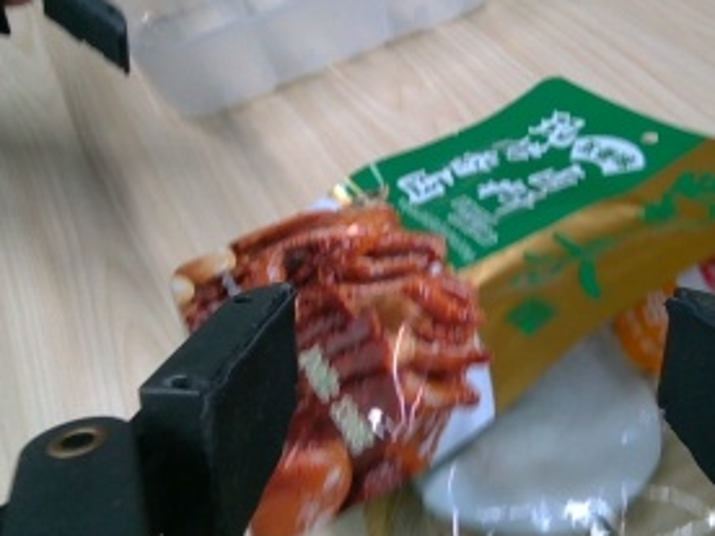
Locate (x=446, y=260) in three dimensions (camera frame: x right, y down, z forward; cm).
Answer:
(3.4, -0.3, 20.9)

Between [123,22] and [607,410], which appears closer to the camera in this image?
[607,410]

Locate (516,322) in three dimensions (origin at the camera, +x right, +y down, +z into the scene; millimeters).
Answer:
(51, 17, 174)

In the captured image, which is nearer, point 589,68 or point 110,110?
point 589,68

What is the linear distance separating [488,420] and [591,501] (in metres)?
0.033

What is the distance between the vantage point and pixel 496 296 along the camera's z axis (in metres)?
0.188

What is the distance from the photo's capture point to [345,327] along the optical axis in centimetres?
19.9

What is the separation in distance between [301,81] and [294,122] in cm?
3.7

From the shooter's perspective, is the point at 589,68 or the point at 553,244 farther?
the point at 589,68

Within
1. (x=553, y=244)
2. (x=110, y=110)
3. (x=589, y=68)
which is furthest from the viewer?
(x=110, y=110)

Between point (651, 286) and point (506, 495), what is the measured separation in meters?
0.078

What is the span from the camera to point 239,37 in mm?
298

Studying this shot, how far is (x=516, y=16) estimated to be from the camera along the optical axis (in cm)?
35.5

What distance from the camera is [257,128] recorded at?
1.065 ft

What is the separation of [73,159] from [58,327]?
0.373 feet

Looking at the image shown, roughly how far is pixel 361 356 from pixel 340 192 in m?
0.113

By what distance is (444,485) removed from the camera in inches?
5.86

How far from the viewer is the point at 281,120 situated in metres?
0.326

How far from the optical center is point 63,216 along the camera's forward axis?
306 mm

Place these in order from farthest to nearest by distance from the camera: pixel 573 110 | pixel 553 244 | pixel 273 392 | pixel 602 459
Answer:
pixel 573 110
pixel 553 244
pixel 602 459
pixel 273 392

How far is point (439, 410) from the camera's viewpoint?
16.2 cm

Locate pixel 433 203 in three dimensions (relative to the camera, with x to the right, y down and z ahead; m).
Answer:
(0.034, -0.029, 0.247)

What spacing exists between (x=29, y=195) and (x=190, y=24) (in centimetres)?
15.8
